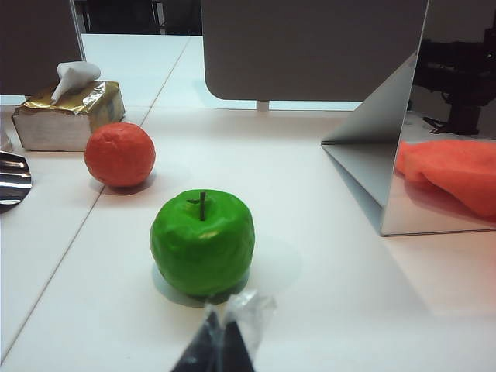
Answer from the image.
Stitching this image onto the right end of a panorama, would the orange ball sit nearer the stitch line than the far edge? Yes
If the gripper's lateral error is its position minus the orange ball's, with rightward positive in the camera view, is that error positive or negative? Positive
